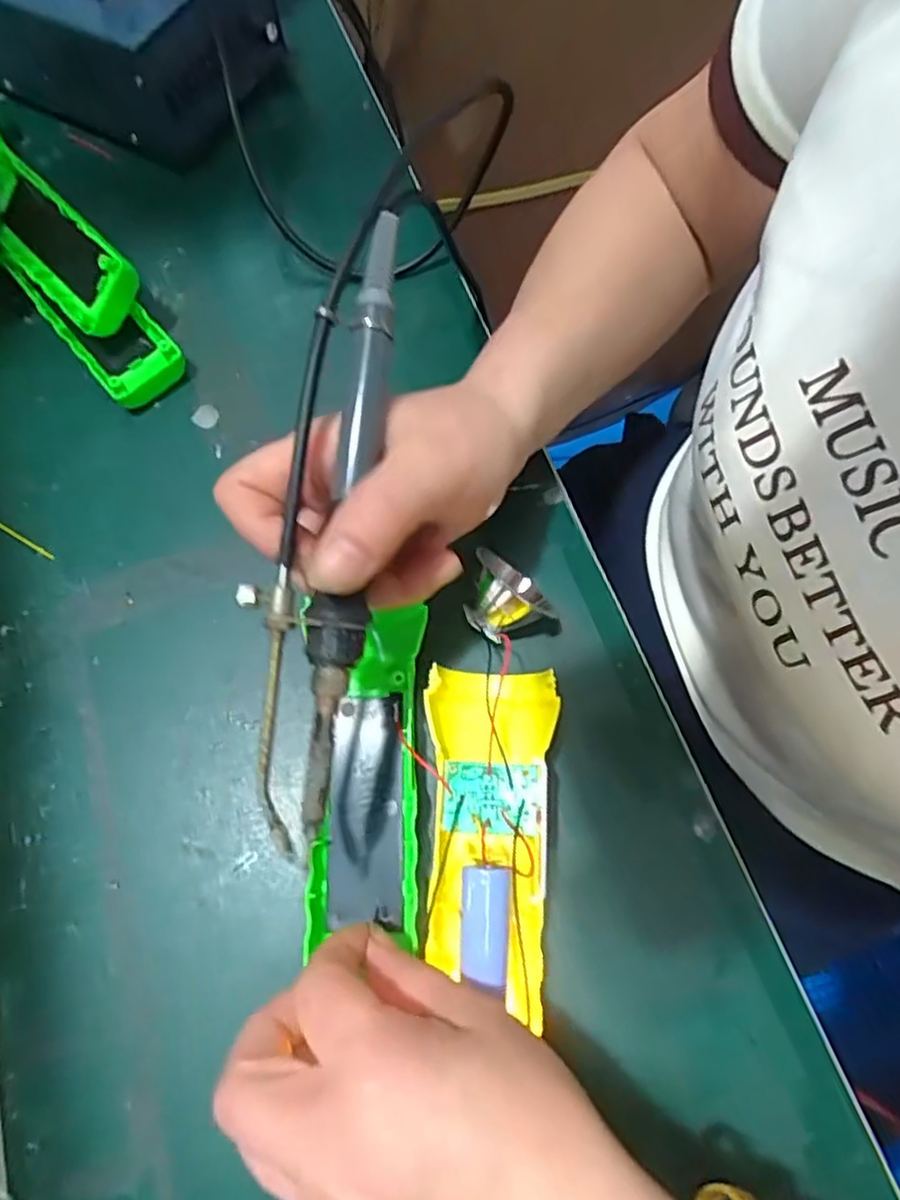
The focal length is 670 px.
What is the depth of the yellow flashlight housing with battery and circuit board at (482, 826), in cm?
26.2
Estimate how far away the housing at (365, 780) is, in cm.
27.4
